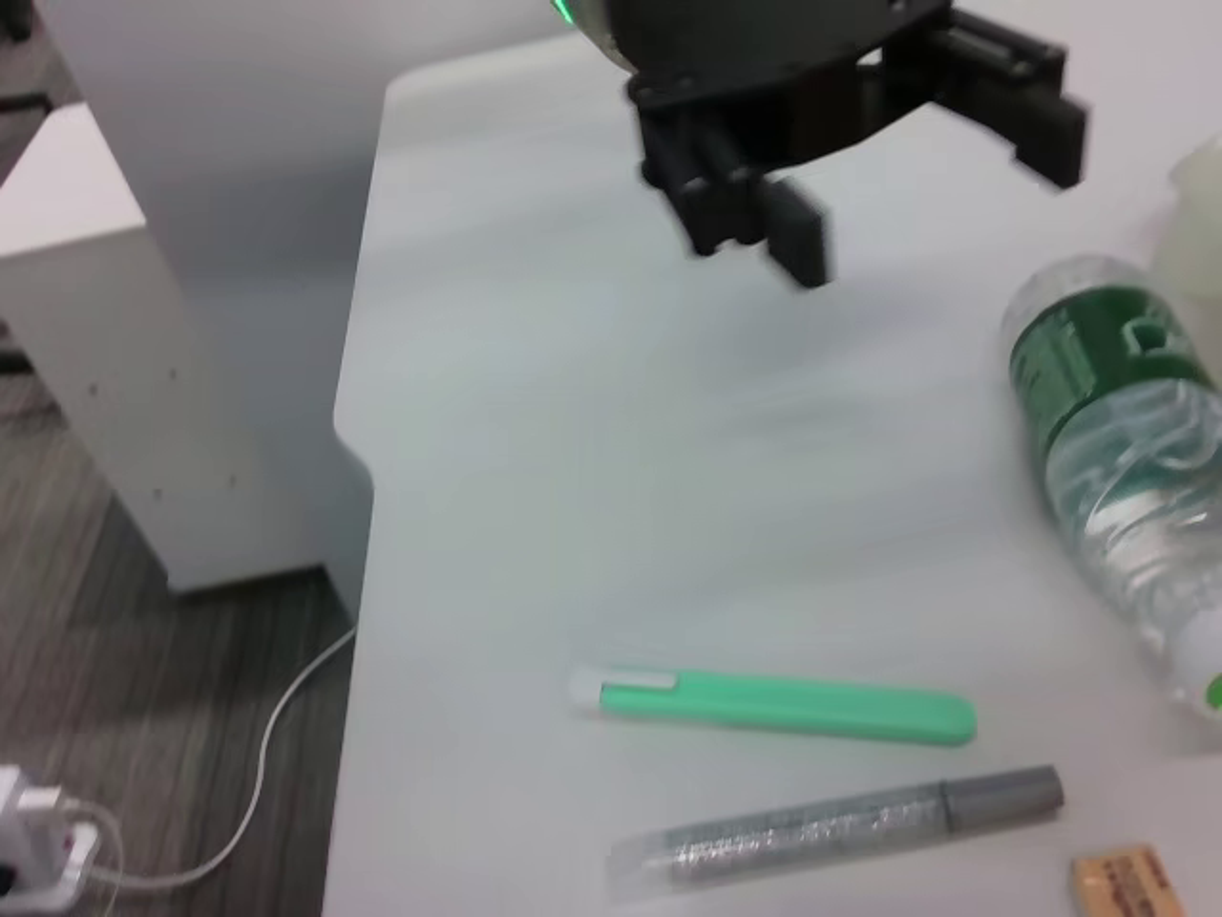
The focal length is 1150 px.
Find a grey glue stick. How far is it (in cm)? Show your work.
Pixel: (841, 830)
Edge pixels: (609, 873), (1063, 788)
Size in the image = √((1063 − 609)² + (873 − 788)²) = 462 px
Actual size ≈ 13.1 cm
Distance from the camera = focal length × actual size ÷ size in the image = 1150 × 13.1 ÷ 462 = 32.6 cm
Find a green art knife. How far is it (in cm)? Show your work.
Pixel: (783, 707)
Edge pixels: (569, 687), (976, 721)
Size in the image = √((976 − 569)² + (721 − 687)²) = 408 px
Actual size ≈ 12.9 cm
Distance from the camera = focal length × actual size ÷ size in the image = 1150 × 12.9 ÷ 408 = 36.4 cm
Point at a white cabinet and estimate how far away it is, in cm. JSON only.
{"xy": [174, 381], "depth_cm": 137.7}
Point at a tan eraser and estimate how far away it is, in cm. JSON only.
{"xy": [1135, 883], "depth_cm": 30.0}
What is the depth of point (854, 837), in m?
0.327
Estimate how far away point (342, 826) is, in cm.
36.9
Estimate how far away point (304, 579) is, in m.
1.622
